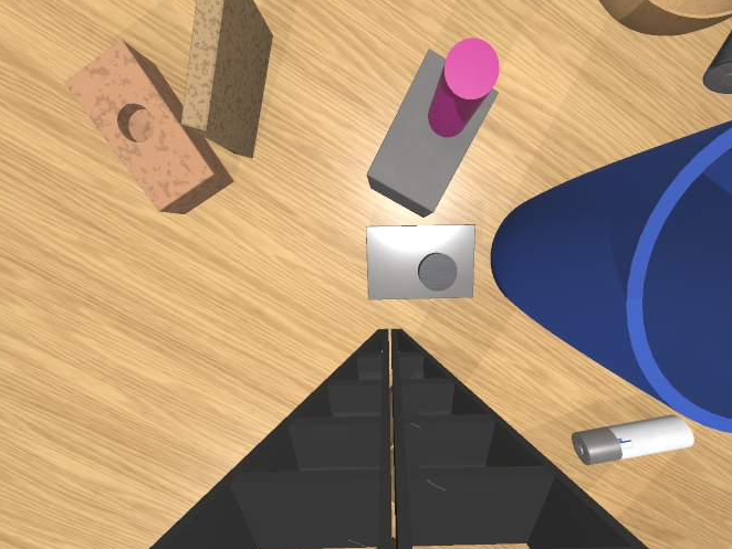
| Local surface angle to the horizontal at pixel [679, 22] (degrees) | 87° |
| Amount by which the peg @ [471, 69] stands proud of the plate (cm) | 4.1 cm |
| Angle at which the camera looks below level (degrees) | 82° |
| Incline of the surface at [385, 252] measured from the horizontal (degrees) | 0° |
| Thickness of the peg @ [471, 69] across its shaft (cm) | 1.9 cm |
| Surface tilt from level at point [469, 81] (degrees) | 0° |
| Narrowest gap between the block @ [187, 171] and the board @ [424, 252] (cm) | 8.5 cm |
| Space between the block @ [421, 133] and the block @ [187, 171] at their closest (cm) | 8.3 cm |
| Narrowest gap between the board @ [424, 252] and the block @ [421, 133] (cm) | 0.5 cm |
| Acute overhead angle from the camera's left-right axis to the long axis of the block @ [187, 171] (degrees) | 58° |
